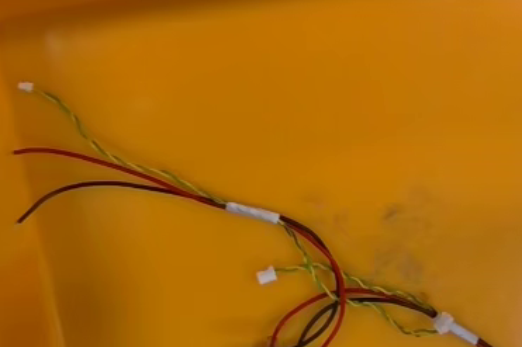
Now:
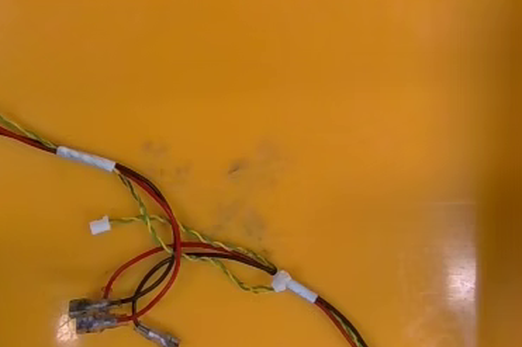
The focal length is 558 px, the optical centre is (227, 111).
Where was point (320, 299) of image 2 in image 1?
[481, 341]
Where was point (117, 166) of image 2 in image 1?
[281, 218]
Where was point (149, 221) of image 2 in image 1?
[313, 269]
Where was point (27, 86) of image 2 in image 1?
[198, 148]
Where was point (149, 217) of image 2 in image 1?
[313, 265]
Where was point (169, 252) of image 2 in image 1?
[333, 298]
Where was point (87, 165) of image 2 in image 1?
[254, 218]
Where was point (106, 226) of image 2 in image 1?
[272, 276]
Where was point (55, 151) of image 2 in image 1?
[225, 206]
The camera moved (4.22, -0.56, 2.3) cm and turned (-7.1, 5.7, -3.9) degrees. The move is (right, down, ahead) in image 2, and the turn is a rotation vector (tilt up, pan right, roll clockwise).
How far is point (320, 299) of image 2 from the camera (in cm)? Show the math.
In image 1: (481, 341)
Lens distortion: small
Without the rotation = (481, 341) rotated by (7.1, -5.7, 3.9) degrees = (395, 270)
Shift in x = 395 - 320 = 75 px
Pixels from centre = 395 - 227 = 168 px
Depth = (focal length × move right - pixels from centre × move ahead) / shift = (558 × 4.22 - 168 × 2.3) / 75 = (2354.76 - 386.4) / 75 = 1968.36 / 75 = 26.2 cm
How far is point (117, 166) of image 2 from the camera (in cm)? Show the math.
In image 1: (281, 218)
Lens distortion: small
Without the rotation = (281, 218) rotated by (7.1, -5.7, 3.9) degrees = (220, 149)
Shift in x = 220 - 117 = 103 px
Pixels from centre = 220 - 227 = -7 px
Depth = (focal length × move right - pixels from centre × move ahead) / shift = (558 × 4.22 - (-7) × 2.3) / 103 = (2354.76 - (-16.1)) / 103 = 2370.86 / 103 = 23.0 cm
